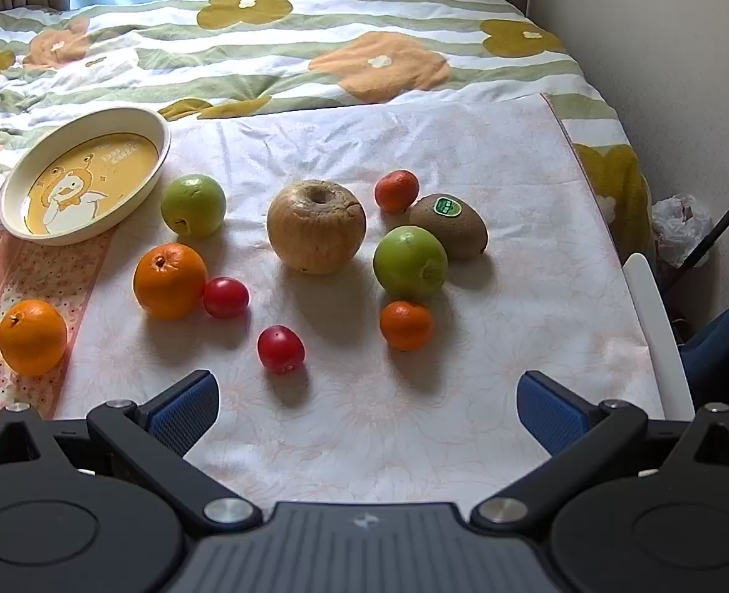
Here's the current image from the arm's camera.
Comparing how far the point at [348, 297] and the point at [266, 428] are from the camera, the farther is the point at [348, 297].
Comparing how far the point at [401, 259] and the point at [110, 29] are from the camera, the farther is the point at [110, 29].
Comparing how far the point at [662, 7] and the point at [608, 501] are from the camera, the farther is the point at [662, 7].
